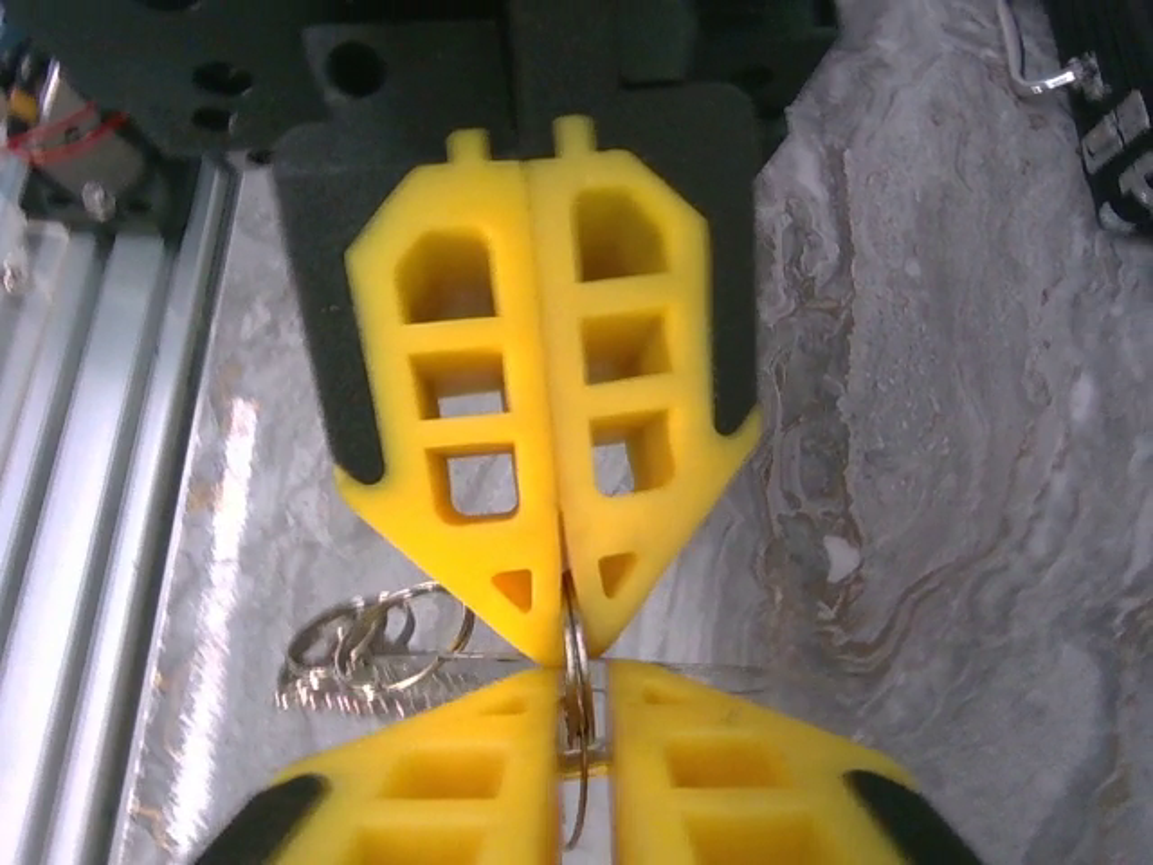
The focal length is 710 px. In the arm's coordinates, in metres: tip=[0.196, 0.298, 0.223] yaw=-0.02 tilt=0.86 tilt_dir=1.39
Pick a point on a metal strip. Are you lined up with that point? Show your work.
Metal strip: at (49, 635)
Going straight down, the gripper lands at: (493, 721)
Offset right in the image ≈ -0.171 m
Offset up in the image ≈ 0.032 m
Image right, in the arm's axes = (cos(yaw), sin(yaw)) = (cos(-0.02), sin(-0.02)) = (1.000, -0.020)
Image up, in the arm's axes = (-sin(yaw), cos(yaw)) = (0.020, 1.000)
Move = offset right × image right + offset up × image up = -0.171 × (1.000, -0.020) + 0.032 × (0.020, 1.000) = (-0.170, 0.035) m
New position = tip + move = (0.196, 0.298) + (-0.170, 0.035) = (0.026, 0.333) m
Distance to move = √((-0.170)² + 0.035²) = 0.174 m
Lined up (within 0.02 m)? 0.174 ≥ 0.02, so no
